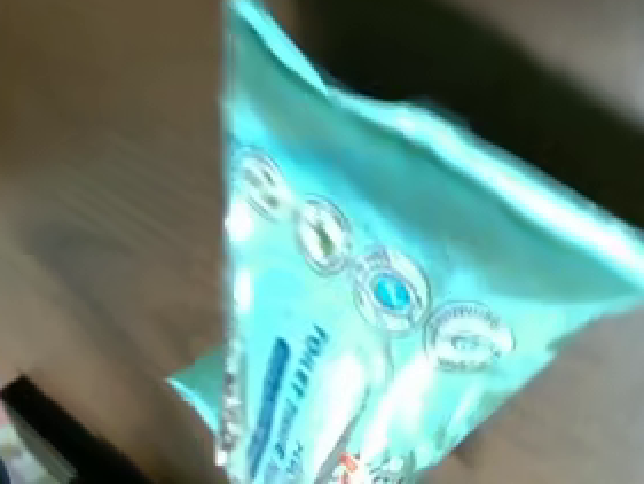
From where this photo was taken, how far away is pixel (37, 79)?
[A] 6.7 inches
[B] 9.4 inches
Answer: [B] 9.4 inches
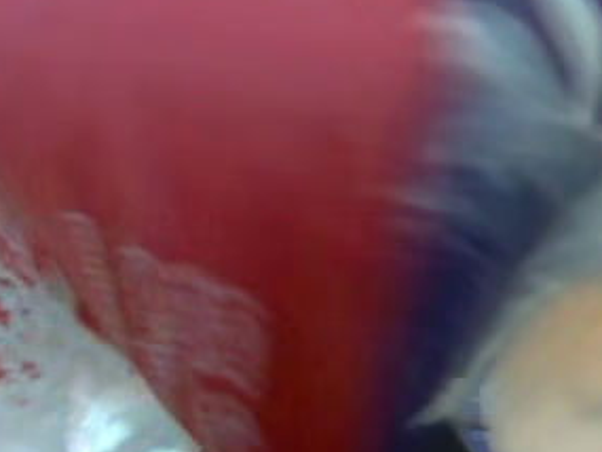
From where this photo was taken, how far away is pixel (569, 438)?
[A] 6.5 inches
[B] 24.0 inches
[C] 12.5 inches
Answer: [C] 12.5 inches
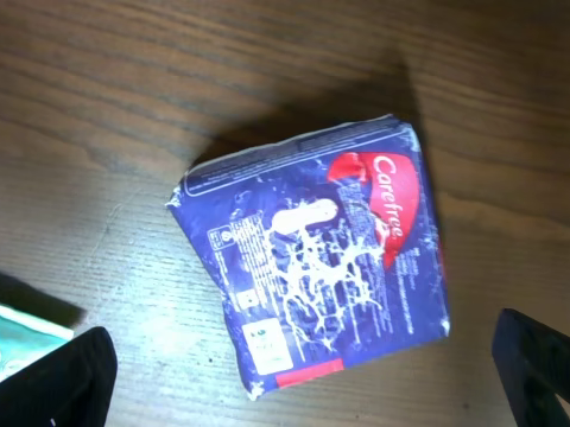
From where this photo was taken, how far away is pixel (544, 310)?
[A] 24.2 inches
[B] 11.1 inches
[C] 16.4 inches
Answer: [B] 11.1 inches
